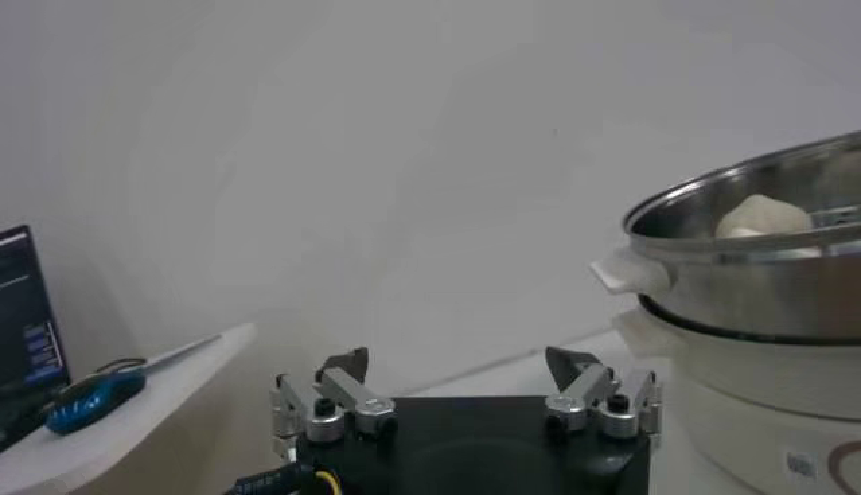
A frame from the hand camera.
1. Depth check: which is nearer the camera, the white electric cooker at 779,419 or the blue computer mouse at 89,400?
The white electric cooker is nearer.
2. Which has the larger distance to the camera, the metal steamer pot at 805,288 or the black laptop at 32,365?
The black laptop is further away.
